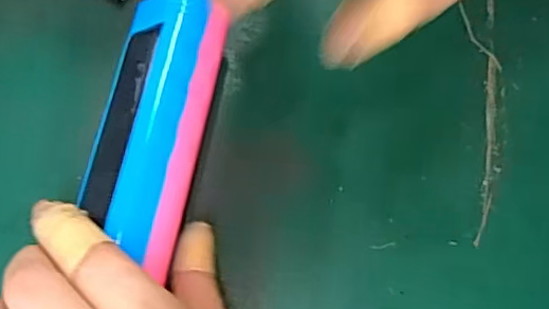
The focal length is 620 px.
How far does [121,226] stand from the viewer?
9.01 inches

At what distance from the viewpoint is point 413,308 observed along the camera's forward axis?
272 millimetres

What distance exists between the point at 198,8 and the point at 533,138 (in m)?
0.165

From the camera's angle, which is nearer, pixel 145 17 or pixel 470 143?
pixel 145 17

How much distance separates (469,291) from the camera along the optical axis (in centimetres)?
27.5

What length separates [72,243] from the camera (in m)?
0.209

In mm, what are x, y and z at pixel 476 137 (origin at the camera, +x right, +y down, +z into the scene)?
(93, -8, 290)

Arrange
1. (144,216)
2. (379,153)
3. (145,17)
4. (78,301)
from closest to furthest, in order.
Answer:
(78,301) < (144,216) < (145,17) < (379,153)

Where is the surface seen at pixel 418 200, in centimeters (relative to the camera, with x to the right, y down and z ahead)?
(6.5, 2.1, 28.4)

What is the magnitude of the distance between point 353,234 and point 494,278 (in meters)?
0.064

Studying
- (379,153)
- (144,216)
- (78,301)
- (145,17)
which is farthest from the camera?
(379,153)

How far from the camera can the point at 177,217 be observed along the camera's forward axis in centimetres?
23.5

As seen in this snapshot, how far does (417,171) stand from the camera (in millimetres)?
287

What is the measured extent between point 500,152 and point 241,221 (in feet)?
0.404

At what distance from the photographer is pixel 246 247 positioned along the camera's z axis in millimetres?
275

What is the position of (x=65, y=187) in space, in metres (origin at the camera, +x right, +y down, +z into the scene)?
(-0.094, 0.015, 0.271)

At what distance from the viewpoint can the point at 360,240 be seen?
0.915ft

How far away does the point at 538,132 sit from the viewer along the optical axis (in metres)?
0.293

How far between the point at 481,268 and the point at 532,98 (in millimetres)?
84

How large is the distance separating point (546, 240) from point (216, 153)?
0.153 m

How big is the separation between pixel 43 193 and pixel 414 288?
169mm

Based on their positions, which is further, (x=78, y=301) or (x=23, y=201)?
(x=23, y=201)

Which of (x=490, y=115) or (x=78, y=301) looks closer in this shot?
(x=78, y=301)
